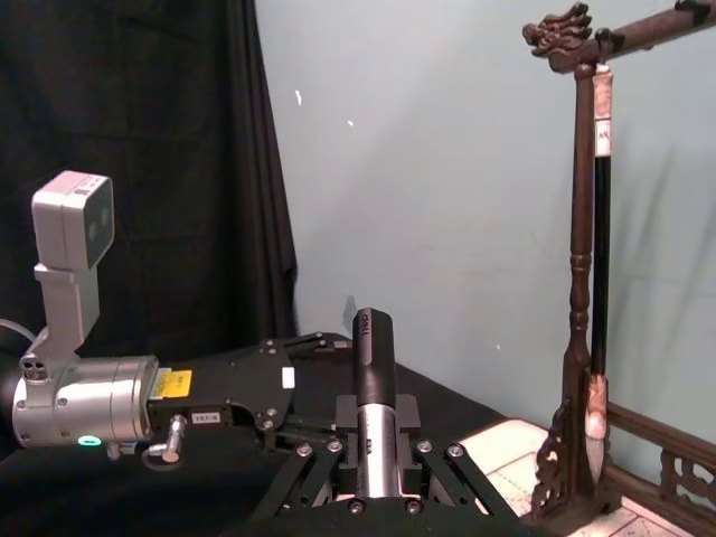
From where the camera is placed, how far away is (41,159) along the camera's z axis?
29.84 inches

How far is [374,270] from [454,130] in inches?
9.91

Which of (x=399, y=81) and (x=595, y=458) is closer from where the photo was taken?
(x=595, y=458)

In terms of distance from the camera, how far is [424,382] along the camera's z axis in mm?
579

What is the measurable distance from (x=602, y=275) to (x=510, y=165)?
213mm

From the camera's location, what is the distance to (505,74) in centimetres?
43.3

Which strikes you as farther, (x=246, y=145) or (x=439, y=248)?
(x=246, y=145)

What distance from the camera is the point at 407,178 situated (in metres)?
0.58

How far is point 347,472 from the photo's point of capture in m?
0.14

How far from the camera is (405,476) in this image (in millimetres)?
141

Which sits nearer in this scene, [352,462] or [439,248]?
[352,462]

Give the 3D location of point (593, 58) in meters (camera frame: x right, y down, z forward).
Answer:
(0.140, -0.124, 0.257)

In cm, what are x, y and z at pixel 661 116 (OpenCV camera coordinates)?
(22.6, -11.2, 32.2)

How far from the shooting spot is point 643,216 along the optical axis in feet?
1.12

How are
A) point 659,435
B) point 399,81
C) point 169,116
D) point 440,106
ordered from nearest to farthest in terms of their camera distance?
point 659,435
point 440,106
point 399,81
point 169,116

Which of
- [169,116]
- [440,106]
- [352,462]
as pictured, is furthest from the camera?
[169,116]

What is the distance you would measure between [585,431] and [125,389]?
0.29m

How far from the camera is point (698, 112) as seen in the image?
30.4cm

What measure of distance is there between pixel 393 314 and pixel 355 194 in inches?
7.80

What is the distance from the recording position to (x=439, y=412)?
0.50 metres

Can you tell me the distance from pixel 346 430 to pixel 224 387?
169mm

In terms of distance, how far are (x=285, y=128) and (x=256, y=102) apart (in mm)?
82

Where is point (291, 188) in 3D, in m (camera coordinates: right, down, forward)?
(-0.129, -0.161, 0.886)
